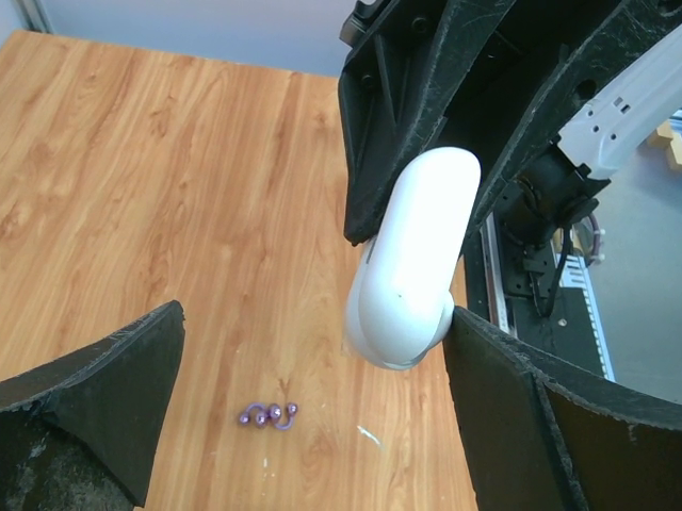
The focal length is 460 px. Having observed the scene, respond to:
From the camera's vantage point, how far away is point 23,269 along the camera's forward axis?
49.5 centimetres

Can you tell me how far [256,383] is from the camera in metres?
0.472

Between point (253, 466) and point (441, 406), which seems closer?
point (253, 466)

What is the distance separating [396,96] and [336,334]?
15.03 inches

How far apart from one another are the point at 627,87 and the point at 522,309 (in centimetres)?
26.0

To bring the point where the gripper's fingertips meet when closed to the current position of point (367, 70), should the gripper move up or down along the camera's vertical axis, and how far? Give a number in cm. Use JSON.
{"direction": "up", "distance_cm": 9.1}

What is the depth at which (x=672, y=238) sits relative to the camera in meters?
0.668

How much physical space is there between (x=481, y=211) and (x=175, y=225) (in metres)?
0.472

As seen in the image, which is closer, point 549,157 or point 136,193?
point 549,157

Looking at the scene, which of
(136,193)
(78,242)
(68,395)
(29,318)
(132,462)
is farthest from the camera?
(136,193)

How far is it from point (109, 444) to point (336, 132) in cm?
63.1

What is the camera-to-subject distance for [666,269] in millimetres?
636

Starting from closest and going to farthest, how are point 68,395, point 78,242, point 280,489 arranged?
point 68,395
point 280,489
point 78,242

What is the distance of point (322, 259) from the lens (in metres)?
0.564

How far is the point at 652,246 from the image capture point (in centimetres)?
65.5

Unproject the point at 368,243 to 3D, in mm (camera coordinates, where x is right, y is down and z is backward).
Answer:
(9, -4, -152)

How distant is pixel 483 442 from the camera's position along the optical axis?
112 mm

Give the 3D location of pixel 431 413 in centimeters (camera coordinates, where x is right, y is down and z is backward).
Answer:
(9.4, 16.6, -48.5)

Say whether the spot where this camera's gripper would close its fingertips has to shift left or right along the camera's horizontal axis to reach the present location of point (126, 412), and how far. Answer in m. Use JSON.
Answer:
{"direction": "left", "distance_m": 0.039}

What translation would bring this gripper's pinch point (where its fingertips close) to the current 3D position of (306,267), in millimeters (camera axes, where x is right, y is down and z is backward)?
(-33, -4, -405)

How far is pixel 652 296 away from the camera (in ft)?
1.997

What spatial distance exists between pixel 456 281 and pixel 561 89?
43.7cm

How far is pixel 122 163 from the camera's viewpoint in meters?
0.594

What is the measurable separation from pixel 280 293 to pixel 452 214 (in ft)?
1.380

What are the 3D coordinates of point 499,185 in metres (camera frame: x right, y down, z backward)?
(0.053, -0.024, -0.159)

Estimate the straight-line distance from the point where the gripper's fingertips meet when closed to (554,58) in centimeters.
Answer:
11.8

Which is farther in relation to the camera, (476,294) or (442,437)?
(476,294)
